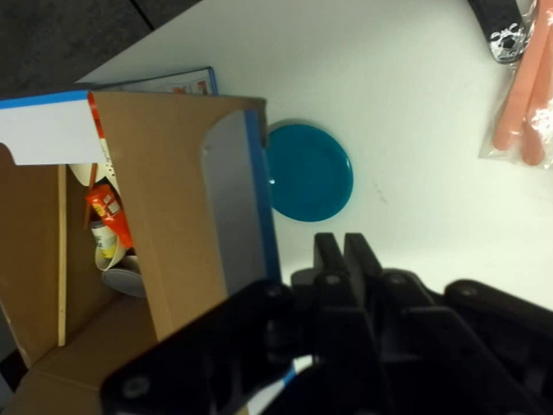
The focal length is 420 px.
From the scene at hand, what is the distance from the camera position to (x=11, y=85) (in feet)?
5.858

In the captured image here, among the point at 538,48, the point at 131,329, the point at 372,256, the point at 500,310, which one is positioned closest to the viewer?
the point at 500,310

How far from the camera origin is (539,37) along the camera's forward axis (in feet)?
0.961

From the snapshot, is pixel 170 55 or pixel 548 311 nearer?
pixel 548 311

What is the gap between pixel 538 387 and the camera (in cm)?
10.4

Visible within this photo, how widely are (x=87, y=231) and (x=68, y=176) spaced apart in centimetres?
7.4

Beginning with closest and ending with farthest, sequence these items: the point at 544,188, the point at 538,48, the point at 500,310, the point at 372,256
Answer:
1. the point at 500,310
2. the point at 372,256
3. the point at 538,48
4. the point at 544,188

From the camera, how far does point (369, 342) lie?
93mm

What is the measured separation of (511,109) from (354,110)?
0.119m

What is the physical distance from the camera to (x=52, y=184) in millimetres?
434

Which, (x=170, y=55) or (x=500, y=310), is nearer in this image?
(x=500, y=310)

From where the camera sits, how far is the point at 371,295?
0.436ft

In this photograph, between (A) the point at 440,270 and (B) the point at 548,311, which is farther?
(A) the point at 440,270

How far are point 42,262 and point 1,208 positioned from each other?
0.260 feet

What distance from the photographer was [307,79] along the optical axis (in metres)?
0.379

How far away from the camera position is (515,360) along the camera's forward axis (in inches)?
4.28

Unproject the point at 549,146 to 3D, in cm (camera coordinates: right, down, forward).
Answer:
(19.9, -4.4, 31.8)

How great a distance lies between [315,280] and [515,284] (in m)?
0.326

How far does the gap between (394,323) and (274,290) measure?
0.109ft

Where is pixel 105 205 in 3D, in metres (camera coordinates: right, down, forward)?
(-0.190, -0.002, 0.462)

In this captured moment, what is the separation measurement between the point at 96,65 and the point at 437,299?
1698mm

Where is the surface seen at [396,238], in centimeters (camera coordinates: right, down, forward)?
(11.3, 3.0, 40.8)

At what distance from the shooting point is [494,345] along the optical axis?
0.370ft
